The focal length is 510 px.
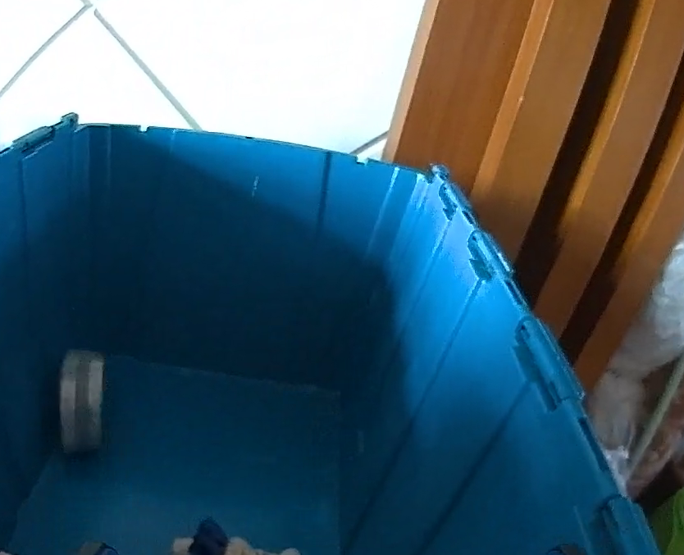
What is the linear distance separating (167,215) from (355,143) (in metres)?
0.316

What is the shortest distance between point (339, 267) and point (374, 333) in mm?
84

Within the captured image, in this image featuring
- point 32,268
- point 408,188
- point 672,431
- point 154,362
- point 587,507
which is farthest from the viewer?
point 672,431

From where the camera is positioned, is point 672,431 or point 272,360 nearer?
point 272,360

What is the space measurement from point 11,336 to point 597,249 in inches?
29.42

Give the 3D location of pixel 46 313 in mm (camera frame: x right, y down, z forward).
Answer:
(-286, 21, 434)

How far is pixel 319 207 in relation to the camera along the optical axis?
532mm

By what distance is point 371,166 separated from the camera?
0.518 m

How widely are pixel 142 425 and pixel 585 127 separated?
67.7 centimetres

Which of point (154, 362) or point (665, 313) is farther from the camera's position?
point (665, 313)

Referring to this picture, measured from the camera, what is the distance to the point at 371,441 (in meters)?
0.433

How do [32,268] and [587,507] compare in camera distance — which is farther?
[32,268]

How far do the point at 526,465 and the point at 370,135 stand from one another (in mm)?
602

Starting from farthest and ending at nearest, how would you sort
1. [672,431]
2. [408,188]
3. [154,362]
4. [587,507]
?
1. [672,431]
2. [154,362]
3. [408,188]
4. [587,507]

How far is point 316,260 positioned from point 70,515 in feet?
1.196

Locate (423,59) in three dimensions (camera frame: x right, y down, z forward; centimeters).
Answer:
(9.7, -27.2, 57.7)

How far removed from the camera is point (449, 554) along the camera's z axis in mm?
236

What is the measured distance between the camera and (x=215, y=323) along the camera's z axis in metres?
0.578

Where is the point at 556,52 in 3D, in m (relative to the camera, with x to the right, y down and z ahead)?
(0.257, -0.292, 0.544)

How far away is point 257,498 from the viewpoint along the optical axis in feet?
1.492

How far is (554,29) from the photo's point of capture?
52.9 cm

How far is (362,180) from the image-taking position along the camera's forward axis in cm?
52.4

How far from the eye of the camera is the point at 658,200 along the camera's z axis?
66.8cm
